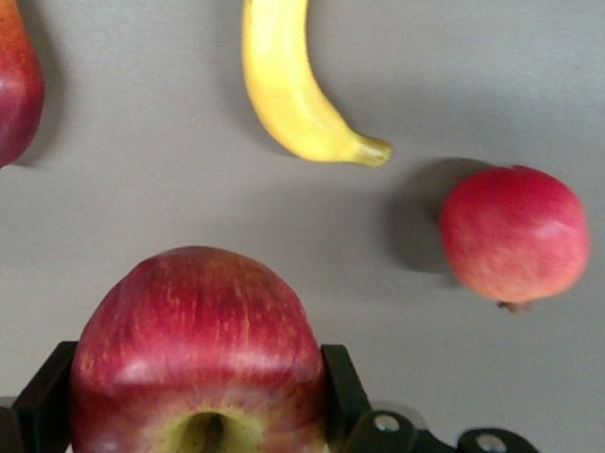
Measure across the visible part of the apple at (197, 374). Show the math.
Real span ≈ 6.4 cm
Edges: (71, 374), (324, 374)
Span in the image = 324 − 71 = 253 px
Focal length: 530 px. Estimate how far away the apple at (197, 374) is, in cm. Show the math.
Distance = focal length × real span / span in the image = 530 × 6.4 / 253 = 13.4 cm
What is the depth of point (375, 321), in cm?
36.2
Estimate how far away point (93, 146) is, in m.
0.336
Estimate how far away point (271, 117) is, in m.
0.297
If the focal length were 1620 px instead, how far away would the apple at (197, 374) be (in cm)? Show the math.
Distance = focal length × real span / span in the image = 1620 × 6.4 / 253 = 41.0 cm
